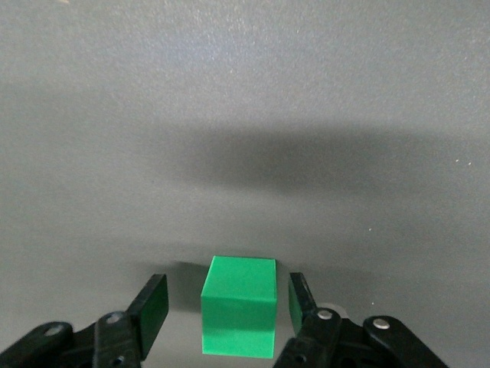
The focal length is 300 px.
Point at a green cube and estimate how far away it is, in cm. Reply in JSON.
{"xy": [239, 316], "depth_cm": 13.6}
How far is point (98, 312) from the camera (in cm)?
18.1
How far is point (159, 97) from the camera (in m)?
0.14
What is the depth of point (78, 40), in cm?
13.4
